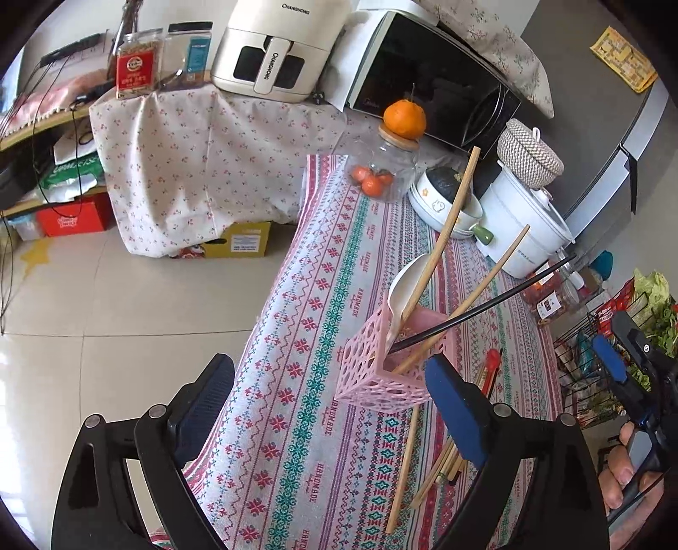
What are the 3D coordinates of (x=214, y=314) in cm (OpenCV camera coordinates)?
(-27.9, 7.0, 57.6)

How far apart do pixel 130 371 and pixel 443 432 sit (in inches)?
23.71

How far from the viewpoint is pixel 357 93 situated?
16.20 inches

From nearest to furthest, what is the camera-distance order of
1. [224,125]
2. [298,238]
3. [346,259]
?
[346,259] < [298,238] < [224,125]

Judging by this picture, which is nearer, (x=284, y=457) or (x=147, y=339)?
(x=284, y=457)

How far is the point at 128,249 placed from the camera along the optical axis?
1.714 ft

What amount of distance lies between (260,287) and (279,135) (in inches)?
14.92

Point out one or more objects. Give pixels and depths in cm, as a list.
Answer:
- black chopstick (483, 306): 19.2 cm
- white spoon (404, 287): 19.8 cm

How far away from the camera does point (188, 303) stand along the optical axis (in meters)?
0.564

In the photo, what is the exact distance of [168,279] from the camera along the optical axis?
573 mm

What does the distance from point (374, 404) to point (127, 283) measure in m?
0.645

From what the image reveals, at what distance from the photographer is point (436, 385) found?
96 millimetres

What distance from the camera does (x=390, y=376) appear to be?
0.557ft

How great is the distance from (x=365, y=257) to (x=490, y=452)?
33.3 cm

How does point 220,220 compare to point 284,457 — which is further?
point 220,220

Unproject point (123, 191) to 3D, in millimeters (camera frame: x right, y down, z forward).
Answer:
(-468, -212, 417)

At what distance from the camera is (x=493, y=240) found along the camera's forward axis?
481mm

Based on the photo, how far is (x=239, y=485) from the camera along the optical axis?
0.163 meters
